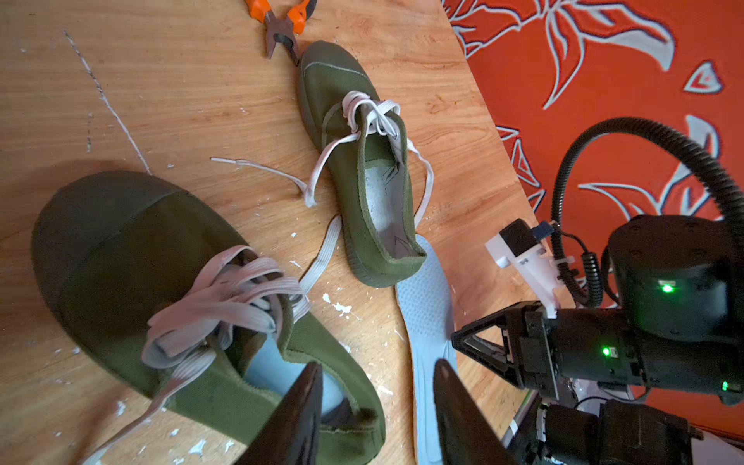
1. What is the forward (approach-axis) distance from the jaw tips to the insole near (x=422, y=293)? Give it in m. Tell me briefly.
Roughly 0.19 metres ahead of the tips.
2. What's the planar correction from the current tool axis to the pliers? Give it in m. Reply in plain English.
0.10 metres to the left and 0.14 metres up to line up with the pliers.
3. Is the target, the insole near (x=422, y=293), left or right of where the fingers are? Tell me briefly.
Looks like right.
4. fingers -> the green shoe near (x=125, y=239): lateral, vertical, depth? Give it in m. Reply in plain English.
0.16 metres to the left, 0.01 metres up and 0.08 metres forward in the hand's frame.
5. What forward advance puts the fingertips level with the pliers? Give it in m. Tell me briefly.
Around 0.29 metres forward.
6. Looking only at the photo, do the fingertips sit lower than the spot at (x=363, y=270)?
Yes.
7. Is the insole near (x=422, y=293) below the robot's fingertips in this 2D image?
No.
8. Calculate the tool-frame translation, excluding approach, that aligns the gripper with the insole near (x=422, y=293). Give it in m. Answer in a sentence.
The gripper should go 0.06 metres to the right and 0.12 metres down.
